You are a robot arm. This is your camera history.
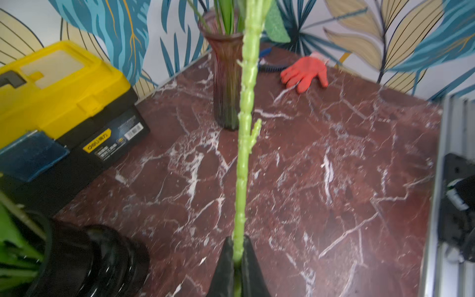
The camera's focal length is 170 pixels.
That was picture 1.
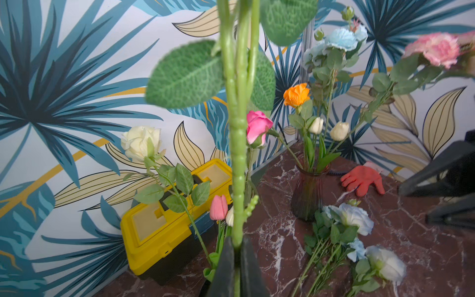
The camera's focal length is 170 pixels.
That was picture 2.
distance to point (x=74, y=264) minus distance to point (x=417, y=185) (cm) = 26.1
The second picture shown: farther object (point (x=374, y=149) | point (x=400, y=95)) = point (x=374, y=149)
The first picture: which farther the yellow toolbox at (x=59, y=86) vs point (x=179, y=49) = point (x=179, y=49)
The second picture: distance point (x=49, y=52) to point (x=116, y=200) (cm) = 35.0
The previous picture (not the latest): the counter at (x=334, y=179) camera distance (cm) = 35.6
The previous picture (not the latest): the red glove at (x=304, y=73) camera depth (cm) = 52.5
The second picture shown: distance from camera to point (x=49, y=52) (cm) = 31.3
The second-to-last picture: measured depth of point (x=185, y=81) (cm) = 54.0
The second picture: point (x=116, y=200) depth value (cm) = 47.7
